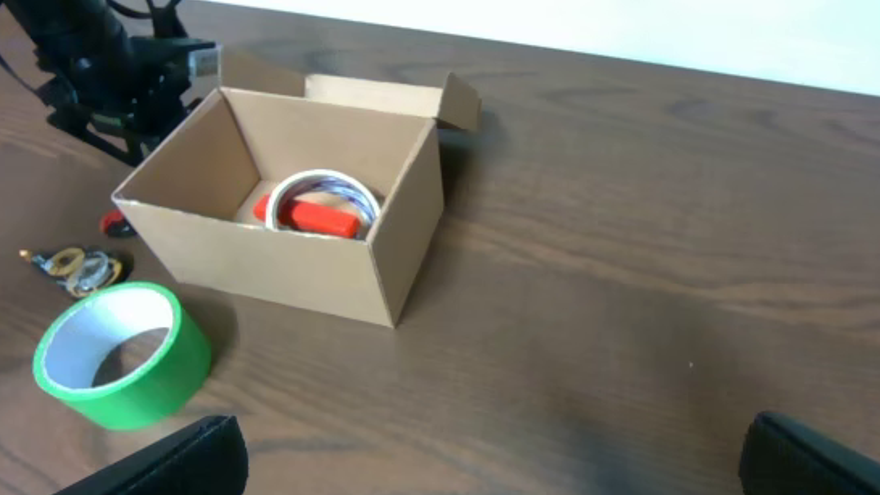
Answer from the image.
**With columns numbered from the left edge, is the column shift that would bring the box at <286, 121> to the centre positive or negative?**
positive

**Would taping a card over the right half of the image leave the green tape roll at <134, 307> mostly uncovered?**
yes

